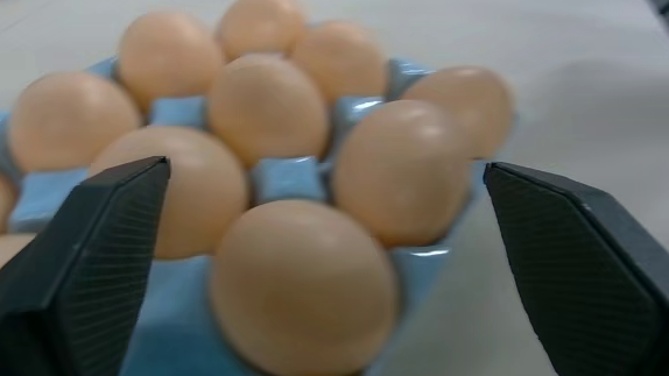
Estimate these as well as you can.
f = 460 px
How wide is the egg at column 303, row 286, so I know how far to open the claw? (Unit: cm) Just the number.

4.1

